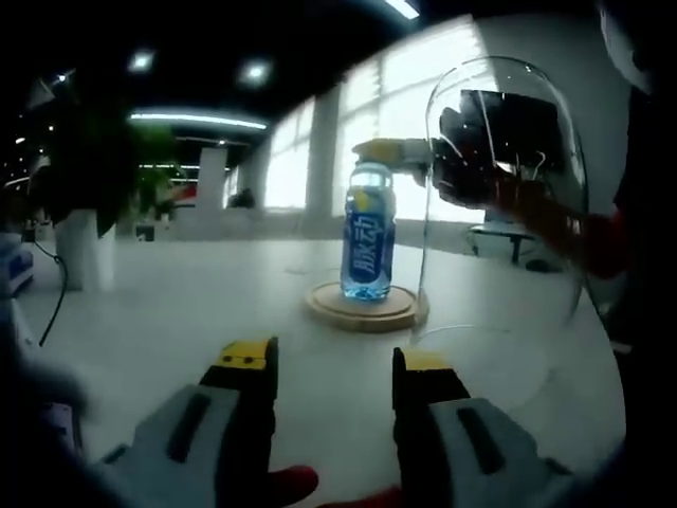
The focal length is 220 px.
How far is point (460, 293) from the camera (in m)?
0.38
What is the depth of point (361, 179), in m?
0.28
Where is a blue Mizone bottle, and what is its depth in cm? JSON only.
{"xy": [370, 198], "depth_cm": 27.3}
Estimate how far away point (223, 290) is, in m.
0.33
